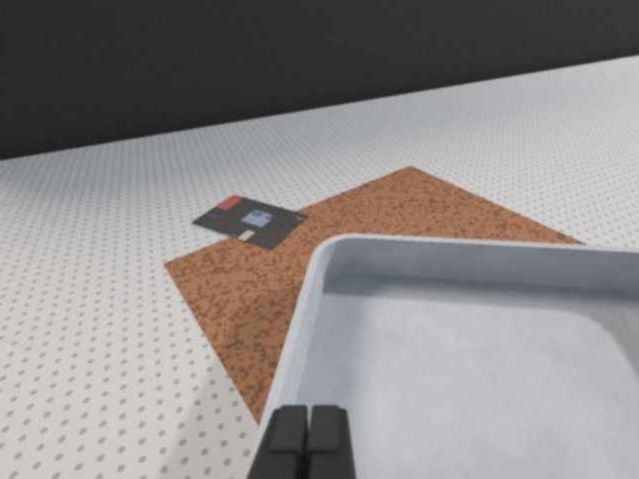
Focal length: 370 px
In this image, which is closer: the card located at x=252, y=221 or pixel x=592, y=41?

The card located at x=252, y=221 is closest.

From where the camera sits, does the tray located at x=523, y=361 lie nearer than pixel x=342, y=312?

yes

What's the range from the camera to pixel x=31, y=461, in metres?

0.171 metres or so.

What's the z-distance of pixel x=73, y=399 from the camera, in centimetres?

19.5 centimetres.

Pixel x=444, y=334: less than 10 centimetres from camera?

no

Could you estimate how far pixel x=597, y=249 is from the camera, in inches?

Estimated at 8.2 inches.

